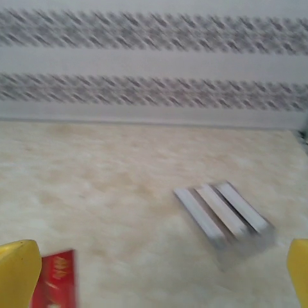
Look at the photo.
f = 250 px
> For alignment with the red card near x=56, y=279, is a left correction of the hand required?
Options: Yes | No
Yes
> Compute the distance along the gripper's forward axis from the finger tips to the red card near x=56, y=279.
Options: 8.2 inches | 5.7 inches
5.7 inches
